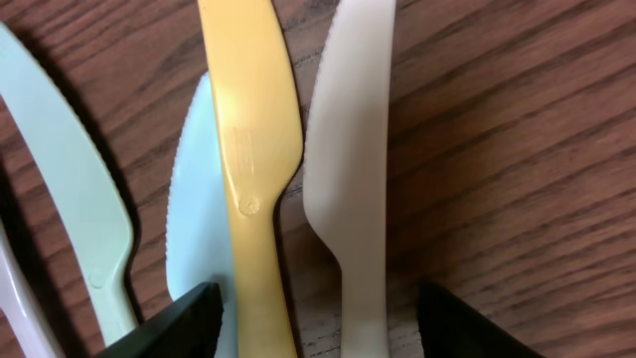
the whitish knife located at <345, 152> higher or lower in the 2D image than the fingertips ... higher
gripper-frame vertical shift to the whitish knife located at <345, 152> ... up: 4.0 cm
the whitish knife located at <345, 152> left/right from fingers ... right: 0.9 cm
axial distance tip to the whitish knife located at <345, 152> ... 1.4 cm
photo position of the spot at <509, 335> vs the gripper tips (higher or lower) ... lower
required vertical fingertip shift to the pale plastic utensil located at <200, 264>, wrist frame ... up: 0.7 cm
